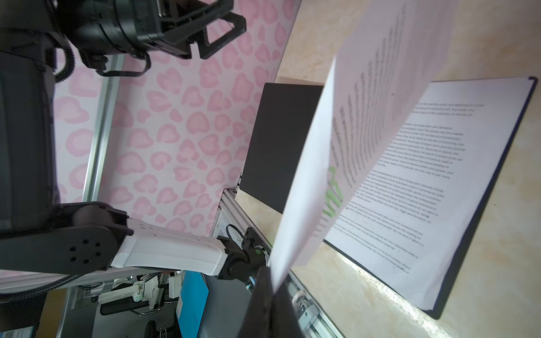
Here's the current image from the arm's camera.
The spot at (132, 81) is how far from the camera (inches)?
19.1 inches
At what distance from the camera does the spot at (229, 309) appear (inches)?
23.4 inches
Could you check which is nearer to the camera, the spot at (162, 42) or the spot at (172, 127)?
the spot at (162, 42)
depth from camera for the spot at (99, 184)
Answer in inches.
19.3 inches
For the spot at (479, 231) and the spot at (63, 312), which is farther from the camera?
the spot at (63, 312)
